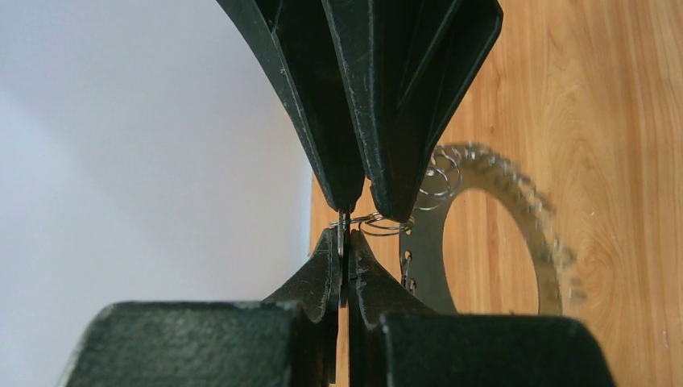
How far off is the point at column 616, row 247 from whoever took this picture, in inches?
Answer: The point at column 616, row 247 appears at a camera distance of 12.0 in.
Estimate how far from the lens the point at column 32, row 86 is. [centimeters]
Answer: Measured from the camera, the point at column 32, row 86 is 54.8 cm away.
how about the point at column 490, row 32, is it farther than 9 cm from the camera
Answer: yes
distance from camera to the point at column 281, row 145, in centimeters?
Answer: From the viewpoint of this photo, the point at column 281, row 145 is 77.9 cm away.
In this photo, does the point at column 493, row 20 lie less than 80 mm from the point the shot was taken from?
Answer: no
